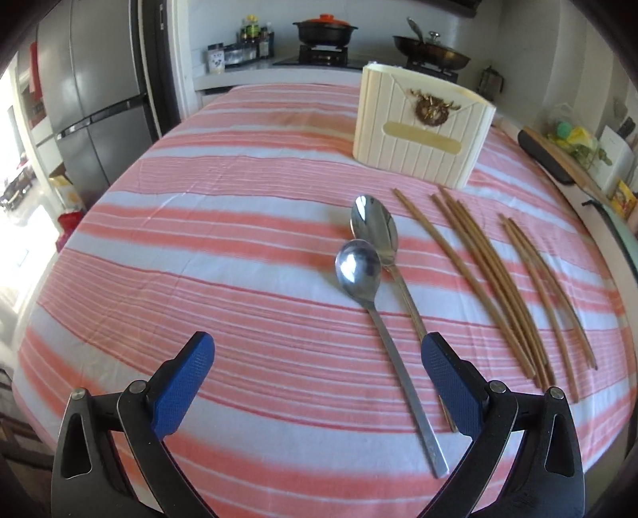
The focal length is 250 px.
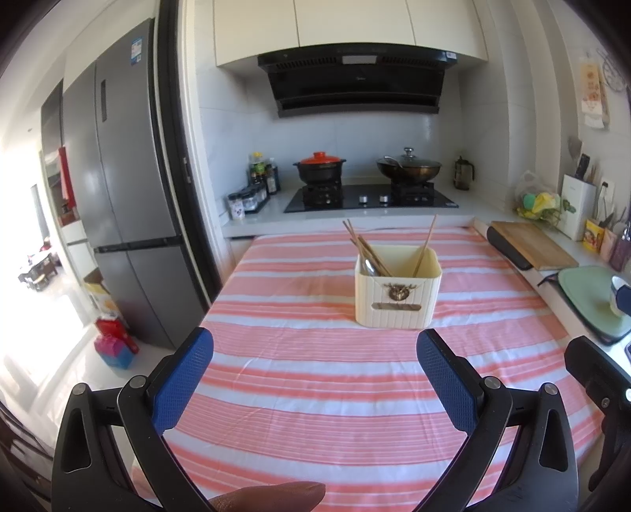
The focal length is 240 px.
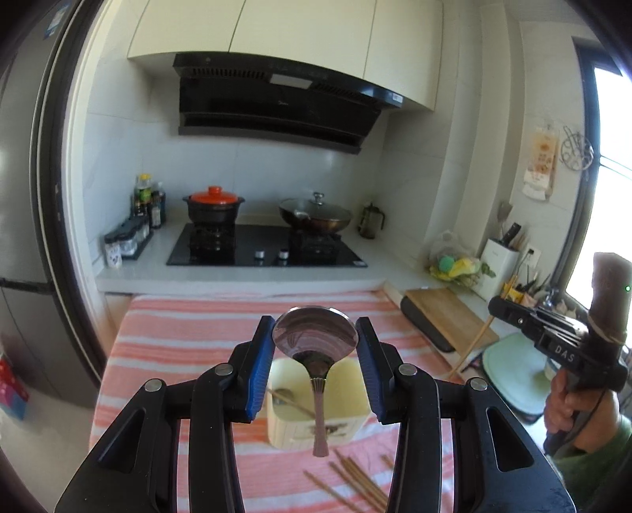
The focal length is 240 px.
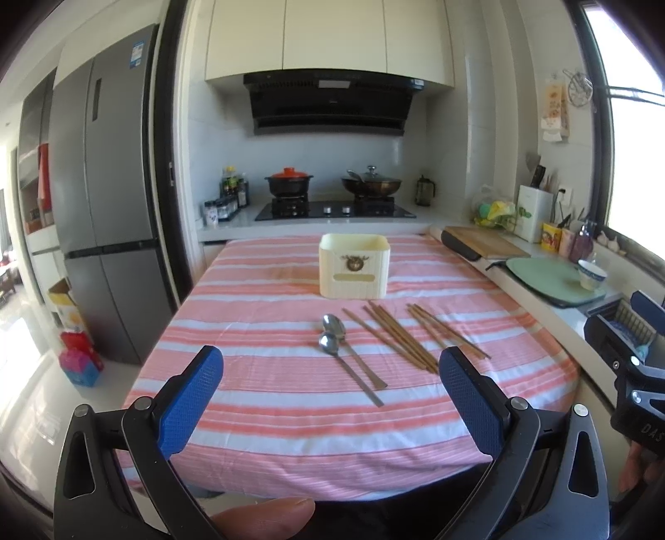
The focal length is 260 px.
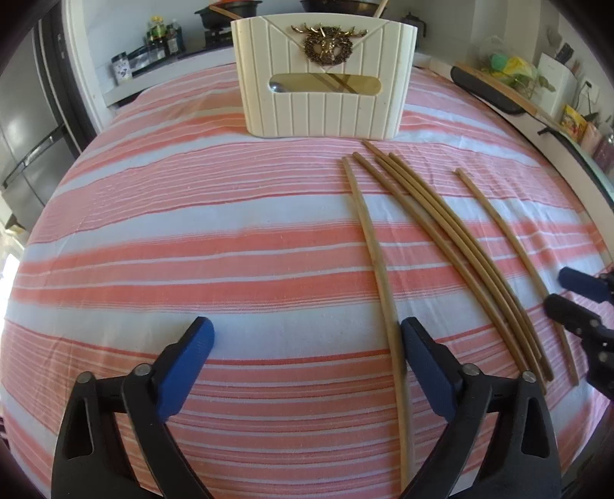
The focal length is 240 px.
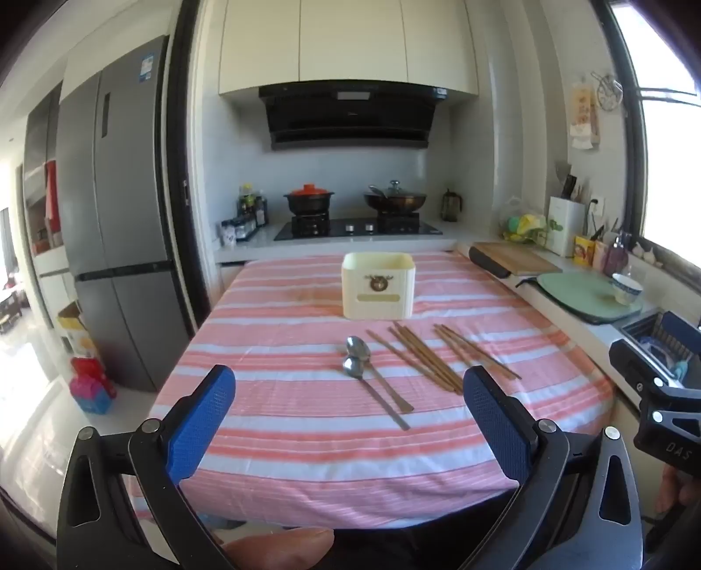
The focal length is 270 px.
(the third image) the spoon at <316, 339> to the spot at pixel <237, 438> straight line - 15 inches
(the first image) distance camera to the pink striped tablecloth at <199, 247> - 8 inches
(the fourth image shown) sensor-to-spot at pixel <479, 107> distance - 36 inches
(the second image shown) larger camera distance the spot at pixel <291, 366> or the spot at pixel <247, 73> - the spot at pixel <247, 73>
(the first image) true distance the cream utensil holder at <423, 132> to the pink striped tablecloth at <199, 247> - 10 inches
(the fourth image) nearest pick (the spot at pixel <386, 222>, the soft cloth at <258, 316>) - the soft cloth at <258, 316>
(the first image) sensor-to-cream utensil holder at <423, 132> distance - 9 inches
